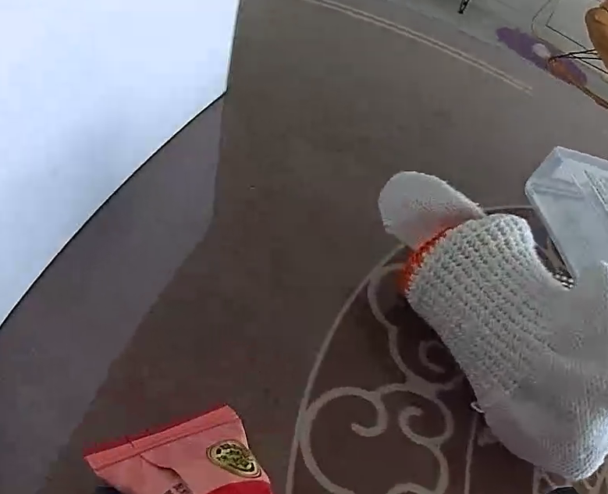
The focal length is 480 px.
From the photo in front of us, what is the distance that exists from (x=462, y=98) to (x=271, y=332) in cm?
18.7

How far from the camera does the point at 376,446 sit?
0.363ft

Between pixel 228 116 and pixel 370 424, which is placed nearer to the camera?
pixel 370 424

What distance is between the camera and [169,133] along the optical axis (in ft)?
0.567

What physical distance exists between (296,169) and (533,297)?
0.097 metres

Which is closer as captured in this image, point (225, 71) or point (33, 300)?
point (33, 300)

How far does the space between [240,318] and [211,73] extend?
0.107m

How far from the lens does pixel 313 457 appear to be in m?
0.106

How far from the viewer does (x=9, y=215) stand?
4.08 inches

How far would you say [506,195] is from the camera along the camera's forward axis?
19.4 cm

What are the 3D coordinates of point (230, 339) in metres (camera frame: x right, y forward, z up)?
(-0.019, 0.124, -0.024)

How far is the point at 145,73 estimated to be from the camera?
0.454ft

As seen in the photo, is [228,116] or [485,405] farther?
[228,116]

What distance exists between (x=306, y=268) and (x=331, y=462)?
0.194 ft

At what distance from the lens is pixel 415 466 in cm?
10.8

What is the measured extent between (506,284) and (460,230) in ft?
0.062

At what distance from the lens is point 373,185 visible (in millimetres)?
177

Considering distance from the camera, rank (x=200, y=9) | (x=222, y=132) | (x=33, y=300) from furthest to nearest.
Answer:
(x=222, y=132)
(x=200, y=9)
(x=33, y=300)

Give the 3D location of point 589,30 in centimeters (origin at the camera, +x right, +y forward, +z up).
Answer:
(96.1, 135.9, 82.5)

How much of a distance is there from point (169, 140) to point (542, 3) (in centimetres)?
253.0

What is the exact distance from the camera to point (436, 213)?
13.2 cm

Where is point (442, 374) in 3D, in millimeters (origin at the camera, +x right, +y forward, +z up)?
(39, 128, -35)

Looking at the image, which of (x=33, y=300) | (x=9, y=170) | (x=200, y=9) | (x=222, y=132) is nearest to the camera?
(x=9, y=170)
